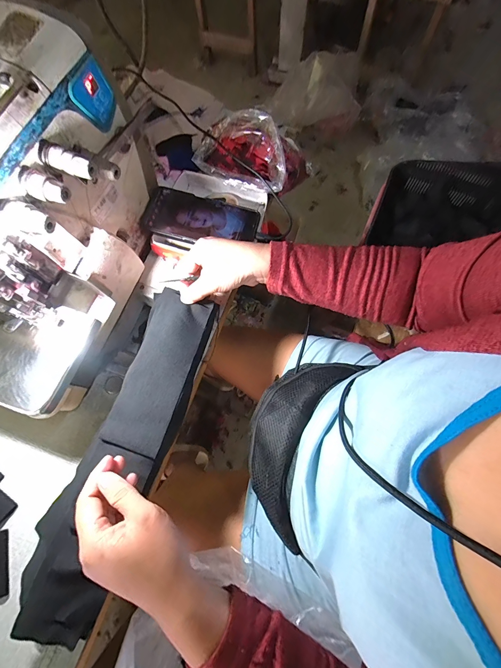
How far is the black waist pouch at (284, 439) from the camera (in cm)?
41.1
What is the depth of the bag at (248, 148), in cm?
46.3
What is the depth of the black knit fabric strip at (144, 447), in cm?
33.6
